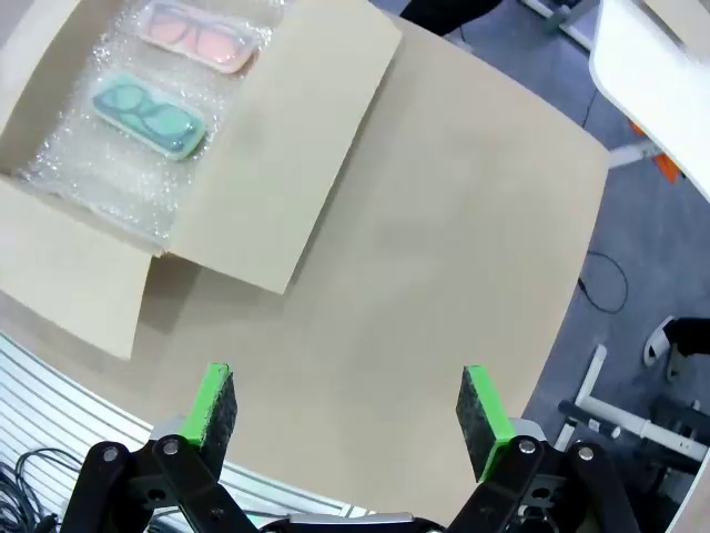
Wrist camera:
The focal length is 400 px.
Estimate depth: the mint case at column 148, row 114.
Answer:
39.3 centimetres
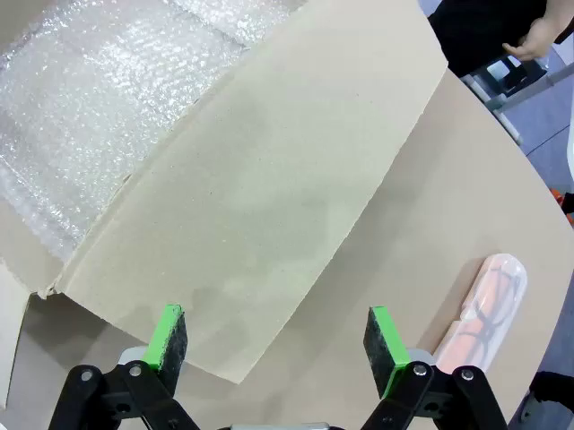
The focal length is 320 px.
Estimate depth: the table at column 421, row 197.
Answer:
28.0 centimetres
